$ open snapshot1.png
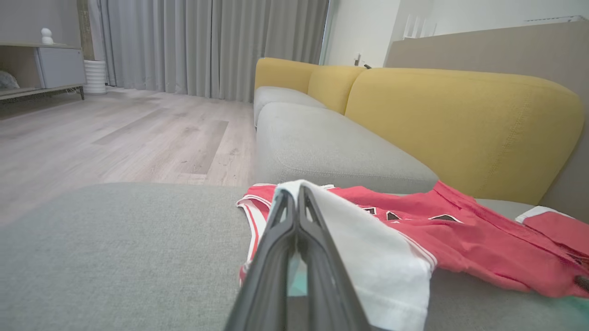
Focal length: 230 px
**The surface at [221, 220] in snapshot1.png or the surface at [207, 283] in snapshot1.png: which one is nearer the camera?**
the surface at [207, 283] in snapshot1.png

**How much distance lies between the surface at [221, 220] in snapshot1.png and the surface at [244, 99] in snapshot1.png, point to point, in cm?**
about 347.1 centimeters

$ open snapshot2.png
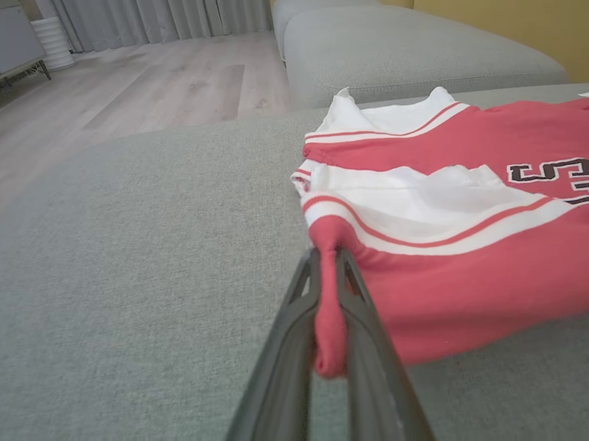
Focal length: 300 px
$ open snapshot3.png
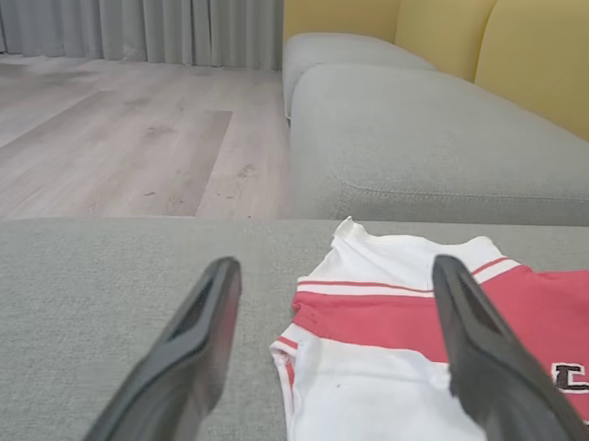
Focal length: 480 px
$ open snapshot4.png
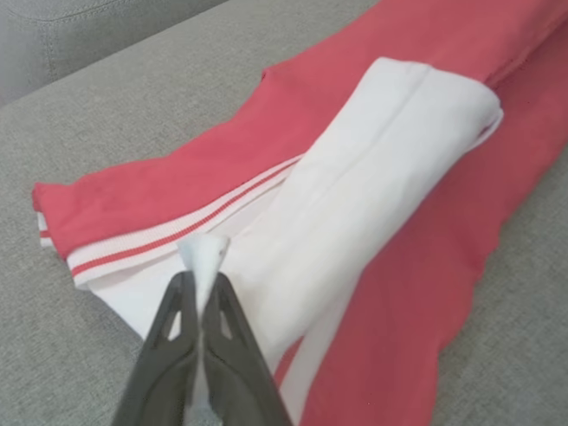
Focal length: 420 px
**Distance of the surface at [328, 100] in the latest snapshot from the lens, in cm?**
about 21.1 centimeters

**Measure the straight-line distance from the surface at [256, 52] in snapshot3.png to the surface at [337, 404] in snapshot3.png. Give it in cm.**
about 361.3 centimeters

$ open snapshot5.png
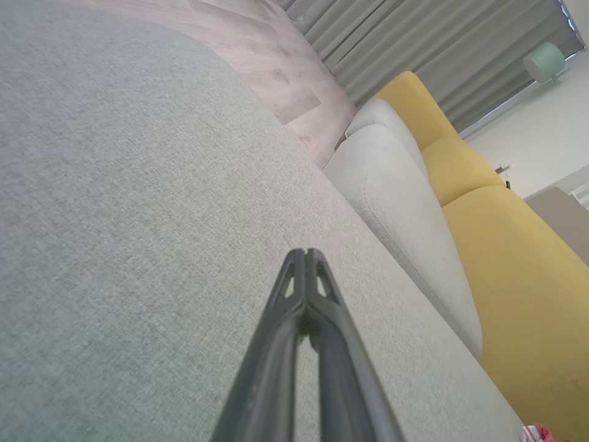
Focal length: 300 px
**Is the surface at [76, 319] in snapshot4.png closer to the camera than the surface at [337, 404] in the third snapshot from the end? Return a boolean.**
true

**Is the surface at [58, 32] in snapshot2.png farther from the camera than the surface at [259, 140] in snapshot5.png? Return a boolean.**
true

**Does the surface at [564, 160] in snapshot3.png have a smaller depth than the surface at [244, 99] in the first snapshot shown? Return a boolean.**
true

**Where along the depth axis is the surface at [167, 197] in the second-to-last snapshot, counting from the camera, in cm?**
about 17.4 centimeters

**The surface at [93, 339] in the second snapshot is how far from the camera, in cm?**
about 15.7 centimeters

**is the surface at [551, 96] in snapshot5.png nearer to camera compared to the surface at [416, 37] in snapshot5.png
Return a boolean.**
true

